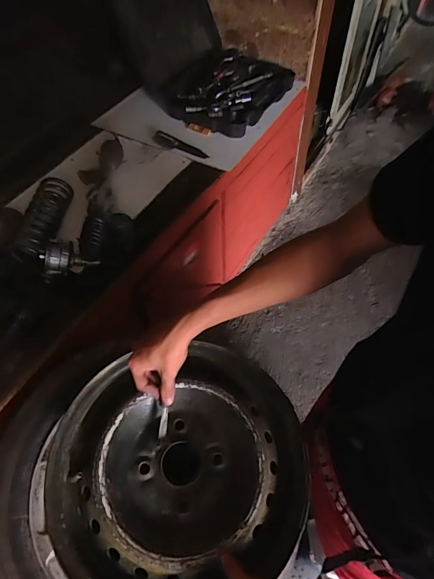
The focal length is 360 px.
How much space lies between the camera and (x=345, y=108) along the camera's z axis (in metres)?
2.131

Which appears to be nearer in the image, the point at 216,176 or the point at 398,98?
the point at 216,176

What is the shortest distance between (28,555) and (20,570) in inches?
0.80

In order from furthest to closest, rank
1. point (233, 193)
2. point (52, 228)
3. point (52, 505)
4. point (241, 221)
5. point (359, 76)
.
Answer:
point (359, 76) → point (241, 221) → point (233, 193) → point (52, 228) → point (52, 505)

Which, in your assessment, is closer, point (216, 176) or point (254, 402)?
point (254, 402)

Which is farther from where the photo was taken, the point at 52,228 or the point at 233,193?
the point at 233,193

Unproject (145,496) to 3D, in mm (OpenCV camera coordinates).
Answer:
(-105, 305, 537)

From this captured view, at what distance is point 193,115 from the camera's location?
1173mm

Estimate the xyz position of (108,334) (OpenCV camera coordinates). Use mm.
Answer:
(-291, 121, 976)

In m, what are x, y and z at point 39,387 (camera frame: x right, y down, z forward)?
(-0.365, 0.203, 0.749)

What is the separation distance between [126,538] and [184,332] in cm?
28.7

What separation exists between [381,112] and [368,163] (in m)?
0.421

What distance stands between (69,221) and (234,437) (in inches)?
29.50

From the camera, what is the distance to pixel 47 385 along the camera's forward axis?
29.52 inches

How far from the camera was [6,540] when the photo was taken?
0.590 meters

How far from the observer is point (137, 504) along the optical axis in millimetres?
525

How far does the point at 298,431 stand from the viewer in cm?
59.0

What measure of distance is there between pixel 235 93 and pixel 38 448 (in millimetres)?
1164

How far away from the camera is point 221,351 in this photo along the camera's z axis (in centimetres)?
63.2

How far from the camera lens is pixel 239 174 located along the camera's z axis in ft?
3.993

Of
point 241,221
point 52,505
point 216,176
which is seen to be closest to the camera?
point 52,505

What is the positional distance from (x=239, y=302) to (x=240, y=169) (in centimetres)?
83.3

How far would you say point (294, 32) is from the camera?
4.123 ft
